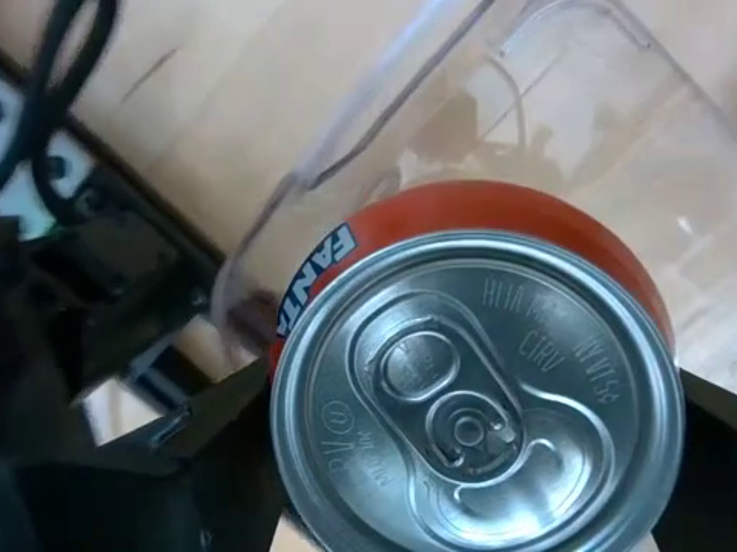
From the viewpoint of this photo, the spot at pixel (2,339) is 106 millimeters away.
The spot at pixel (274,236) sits 228 millimeters from the camera.
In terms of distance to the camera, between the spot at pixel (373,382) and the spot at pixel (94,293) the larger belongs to the spot at pixel (94,293).
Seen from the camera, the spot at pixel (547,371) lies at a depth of 68 millimeters.
